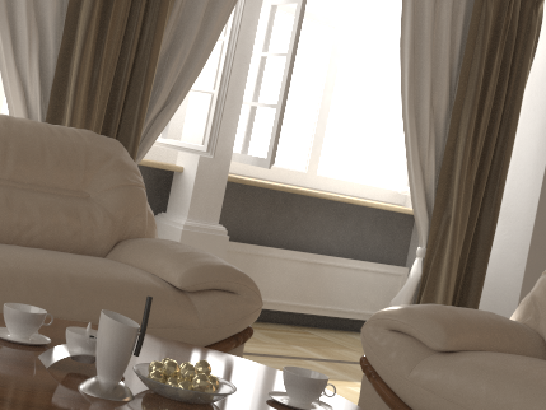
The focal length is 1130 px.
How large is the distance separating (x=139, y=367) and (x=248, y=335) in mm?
1440

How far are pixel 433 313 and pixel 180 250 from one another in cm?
88

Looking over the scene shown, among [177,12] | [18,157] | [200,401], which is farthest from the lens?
[177,12]

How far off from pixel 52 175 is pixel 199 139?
1815mm

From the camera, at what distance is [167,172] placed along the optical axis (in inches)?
239

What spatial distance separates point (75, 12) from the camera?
4.74m

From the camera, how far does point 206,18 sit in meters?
5.26

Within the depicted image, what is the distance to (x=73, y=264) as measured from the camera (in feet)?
11.7

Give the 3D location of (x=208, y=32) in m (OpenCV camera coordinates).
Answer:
(-0.30, -0.81, 5.24)

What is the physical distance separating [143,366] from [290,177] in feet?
14.1

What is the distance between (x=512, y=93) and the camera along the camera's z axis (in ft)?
21.1

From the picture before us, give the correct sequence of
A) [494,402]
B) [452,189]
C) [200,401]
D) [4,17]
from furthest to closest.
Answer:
[452,189], [4,17], [494,402], [200,401]

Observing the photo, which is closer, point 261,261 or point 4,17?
point 4,17

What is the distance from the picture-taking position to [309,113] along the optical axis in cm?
684

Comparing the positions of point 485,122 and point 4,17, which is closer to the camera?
point 4,17

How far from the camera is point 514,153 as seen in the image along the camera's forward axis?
6.70 m

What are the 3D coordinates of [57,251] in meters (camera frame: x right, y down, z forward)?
(-0.73, 0.16, 3.81)

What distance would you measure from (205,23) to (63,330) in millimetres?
2667

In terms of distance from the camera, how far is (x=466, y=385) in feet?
11.3

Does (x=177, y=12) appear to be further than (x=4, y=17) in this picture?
Yes

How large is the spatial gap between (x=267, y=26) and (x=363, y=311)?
75.5 inches

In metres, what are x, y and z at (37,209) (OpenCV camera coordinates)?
(-0.82, 0.02, 3.89)

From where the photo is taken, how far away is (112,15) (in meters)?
4.86
